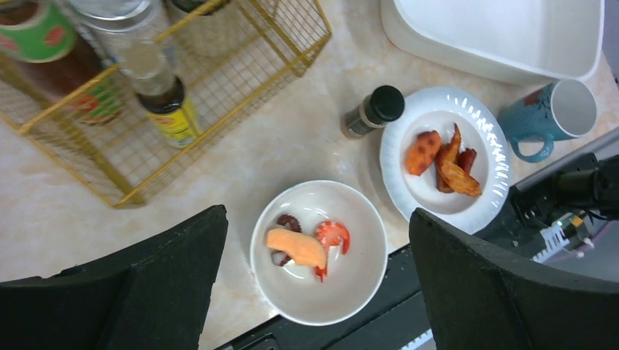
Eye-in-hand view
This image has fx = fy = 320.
pixel (400, 65) depth value	47.1 cm
pixel (552, 25) to pixel (522, 209) dist	32.7 cm
pixel (155, 203) vs pixel (552, 25) nearer camera	pixel (155, 203)
distant one of pixel (328, 62), pixel (136, 158)	pixel (328, 62)
distance from pixel (400, 65) to pixel (328, 62)	11.3 cm
3D dist pixel (155, 203) to pixel (62, 32)	20.8 cm
front-most of pixel (62, 32), pixel (522, 209)	pixel (62, 32)
